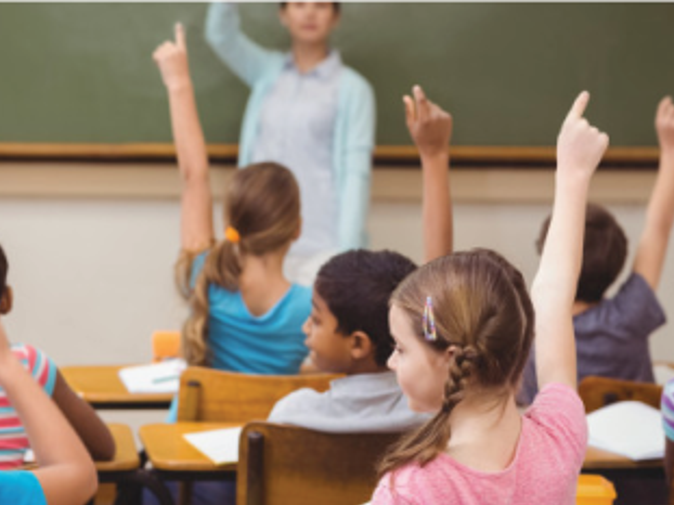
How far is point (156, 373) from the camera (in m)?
3.232
